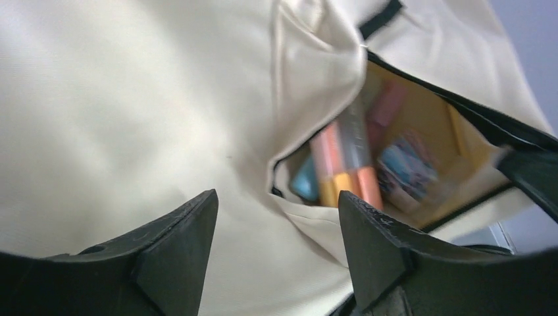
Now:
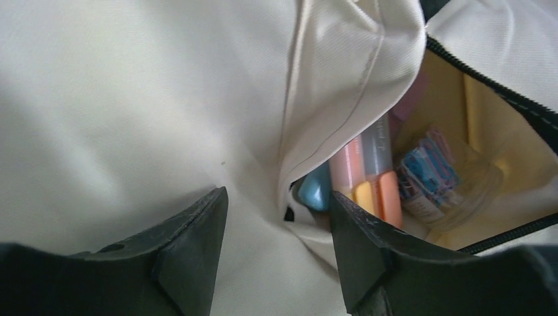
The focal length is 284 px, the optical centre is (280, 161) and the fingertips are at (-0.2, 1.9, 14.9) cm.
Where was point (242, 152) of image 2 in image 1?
[245, 148]
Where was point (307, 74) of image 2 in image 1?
[287, 86]
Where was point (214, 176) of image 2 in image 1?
[221, 167]
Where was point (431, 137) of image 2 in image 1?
[405, 138]
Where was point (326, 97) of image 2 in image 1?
[302, 102]
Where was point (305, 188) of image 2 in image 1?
[296, 180]
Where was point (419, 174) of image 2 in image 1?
[393, 168]
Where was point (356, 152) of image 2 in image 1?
[334, 148]
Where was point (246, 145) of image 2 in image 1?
[248, 143]
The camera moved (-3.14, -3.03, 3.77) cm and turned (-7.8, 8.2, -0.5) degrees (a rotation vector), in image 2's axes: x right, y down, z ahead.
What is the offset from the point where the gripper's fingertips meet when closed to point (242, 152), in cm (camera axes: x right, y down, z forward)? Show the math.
Same point in image 1: (245, 148)
Lens distortion: small
With the camera's turn undone = (245, 148) rotated by (7.8, -8.2, 0.5) degrees = (202, 107)
Parallax in y = 107 - 152 = -45 px
Pixels from centre = 107 - 161 = -54 px
Depth = (focal length × move down - pixels from centre × move ahead) / parallax = (284 × (-3.03) - (-54) × 3.77) / (-45) = (-860.52 - (-203.58)) / (-45) = -656.94 / (-45) = 14.6 cm
Right of the camera = (x - centre x) × depth / focal length = (242 - 280) × 14.6 / 284 = -2.0 cm
Down from the camera = (y - centre y) × depth / focal length = (152 - 161) × 14.6 / 284 = -0.5 cm
From the fingertips = (right, down, depth) - fingertips = (-2.0, -0.5, 14.6) - (-0.2, 1.9, 14.9) = (-1.8, -2.4, -0.3) cm
Between the fingers? no
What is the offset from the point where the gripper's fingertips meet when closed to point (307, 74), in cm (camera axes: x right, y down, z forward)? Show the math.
Same point in image 1: (287, 86)
Lens distortion: small
With the camera's turn undone = (287, 86) rotated by (7.8, -8.2, 0.5) degrees = (246, 42)
Parallax in x = 246 - 307 = -61 px
Pixels from centre = 246 - 280 = -34 px
Depth = (focal length × move right - pixels from centre × move ahead) / parallax = (284 × (-3.14) - (-34) × 3.77) / (-61) = (-891.76 - (-128.18)) / (-61) = -763.58 / (-61) = 12.5 cm
Right of the camera = (x - centre x) × depth / focal length = (307 - 280) × 12.5 / 284 = 1.2 cm
Down from the camera = (y - centre y) × depth / focal length = (74 - 161) × 12.5 / 284 = -3.8 cm
From the fingertips = (right, down, depth) - fingertips = (1.2, -3.8, 12.5) - (-0.2, 1.9, 14.9) = (1.4, -5.7, -2.4) cm
Between the fingers? no
